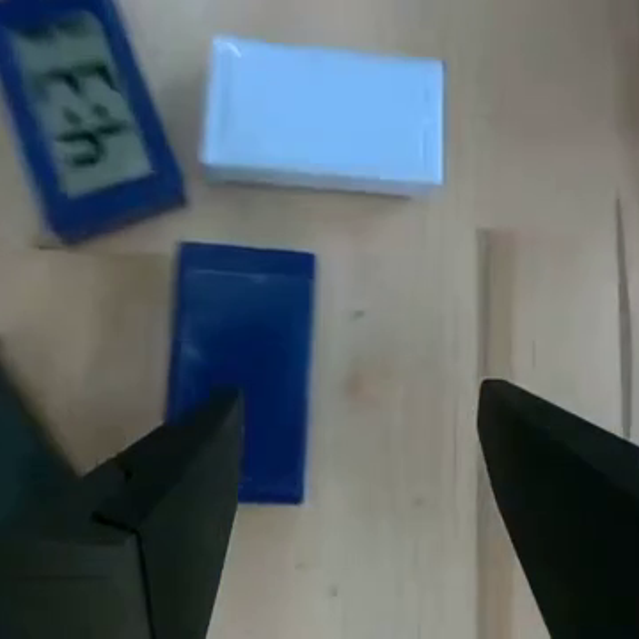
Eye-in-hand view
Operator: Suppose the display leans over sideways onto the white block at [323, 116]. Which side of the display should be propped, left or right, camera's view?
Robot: Right
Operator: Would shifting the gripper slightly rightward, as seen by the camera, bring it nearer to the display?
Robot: No
